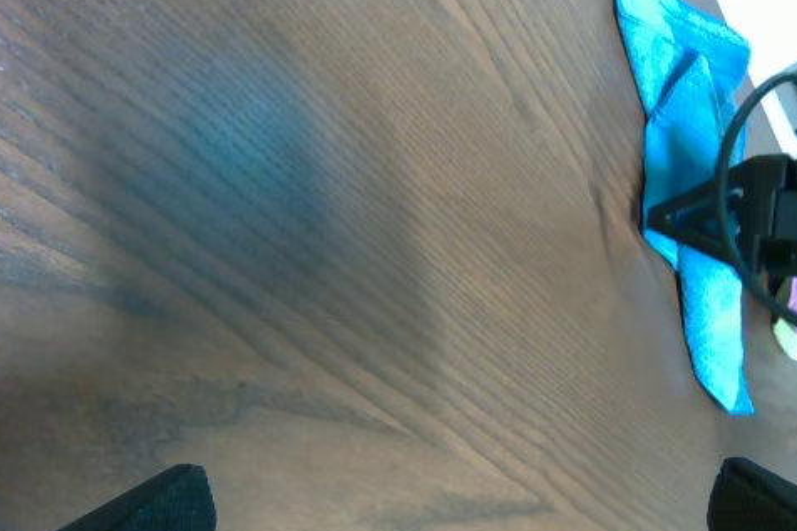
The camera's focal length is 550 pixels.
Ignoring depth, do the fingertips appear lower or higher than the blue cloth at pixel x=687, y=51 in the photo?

lower

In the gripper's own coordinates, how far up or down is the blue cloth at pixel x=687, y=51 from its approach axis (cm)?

up 5.9 centimetres

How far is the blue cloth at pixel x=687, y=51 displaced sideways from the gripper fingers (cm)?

right 17.7 centimetres

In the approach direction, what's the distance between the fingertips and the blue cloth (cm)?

37.6 centimetres

